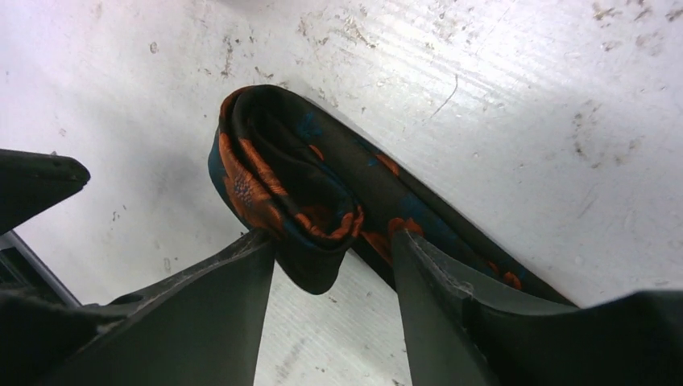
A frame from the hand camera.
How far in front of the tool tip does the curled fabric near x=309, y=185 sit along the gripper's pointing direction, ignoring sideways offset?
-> 1.9 centimeters.
